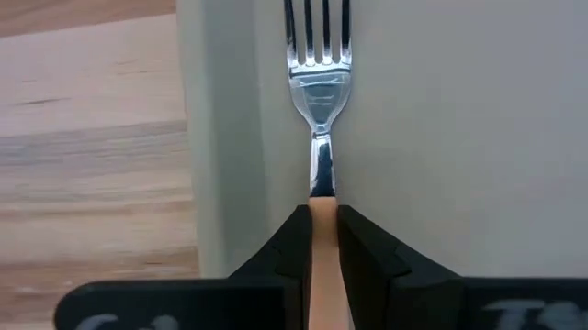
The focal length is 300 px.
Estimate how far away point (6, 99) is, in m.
0.126
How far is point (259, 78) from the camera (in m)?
0.109
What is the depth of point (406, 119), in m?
0.106
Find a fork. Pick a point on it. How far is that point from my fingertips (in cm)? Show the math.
Where the fingertips would meet: at (324, 220), depth: about 11.0 cm
Fork: at (319, 79), depth: about 10.6 cm
Ahead = object depth - fingertip depth = 10.6 - 11.0 = -0.4 cm
Right of the fingertips: about -0.2 cm
Down from the fingertips: about -5.1 cm
Straight-line distance = sqrt(ahead^2 + right^2 + down^2) = sqrt((-0.4)^2 + (-0.2)^2 + (-5.1)^2) = 5.1 cm
